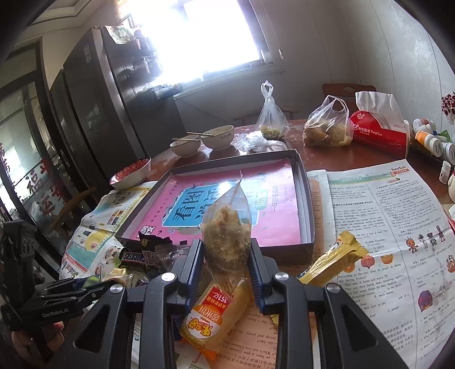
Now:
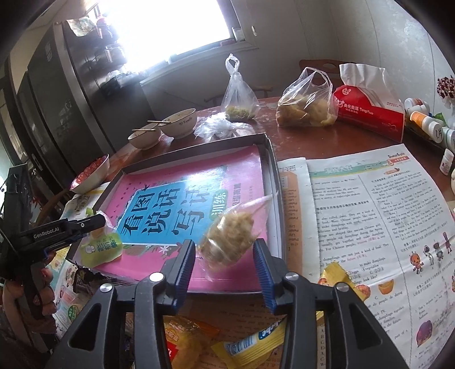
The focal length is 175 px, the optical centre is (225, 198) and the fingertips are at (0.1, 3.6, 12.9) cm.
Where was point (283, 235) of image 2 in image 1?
[312, 222]
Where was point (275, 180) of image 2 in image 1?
[304, 183]
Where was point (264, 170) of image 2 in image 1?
[295, 178]
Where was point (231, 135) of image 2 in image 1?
[267, 150]
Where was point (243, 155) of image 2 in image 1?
[278, 166]
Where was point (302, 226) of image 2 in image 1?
[323, 216]
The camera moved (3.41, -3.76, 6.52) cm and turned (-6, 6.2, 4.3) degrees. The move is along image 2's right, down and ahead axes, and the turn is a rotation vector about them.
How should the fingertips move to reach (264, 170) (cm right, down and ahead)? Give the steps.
Same point in image 1: (295, 178)
Lens distortion: too large to triangulate
Depth ≈ 22.6 cm
Right of the camera ≈ 5.2 cm
Down from the camera ≈ -3.7 cm
Offset = (right, down, depth) - fingertips = (5.2, -3.7, 22.6) - (0.1, 3.6, 12.9) = (5.1, -7.3, 9.7) cm
Would closing now pinch that exact spot? no
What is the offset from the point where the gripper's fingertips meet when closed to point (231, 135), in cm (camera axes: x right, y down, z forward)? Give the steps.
Same point in image 1: (267, 150)
Lens distortion: too large to triangulate
Depth ≈ 30.8 cm
Right of the camera ≈ 1.1 cm
Down from the camera ≈ -11.7 cm
Offset = (right, down, depth) - fingertips = (1.1, -11.7, 30.8) - (0.1, 3.6, 12.9) = (1.0, -15.3, 17.9) cm
Would closing now pinch that exact spot? no
